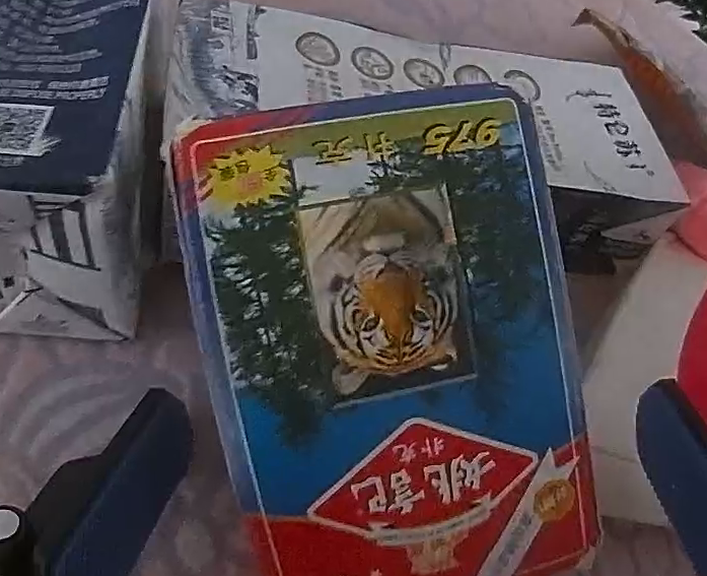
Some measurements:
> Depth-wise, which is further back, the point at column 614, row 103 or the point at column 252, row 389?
the point at column 614, row 103
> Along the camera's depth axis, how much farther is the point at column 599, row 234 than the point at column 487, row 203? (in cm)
approximately 5.6 centimeters
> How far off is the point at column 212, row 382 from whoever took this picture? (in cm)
approximately 9.4 centimeters
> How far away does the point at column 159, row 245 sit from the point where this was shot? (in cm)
approximately 13.0 centimeters
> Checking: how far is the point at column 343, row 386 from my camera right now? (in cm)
approximately 9.5 centimeters
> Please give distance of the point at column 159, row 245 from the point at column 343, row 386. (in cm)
approximately 5.8 centimeters
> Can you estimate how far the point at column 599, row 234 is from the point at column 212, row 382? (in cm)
approximately 10.7 centimeters
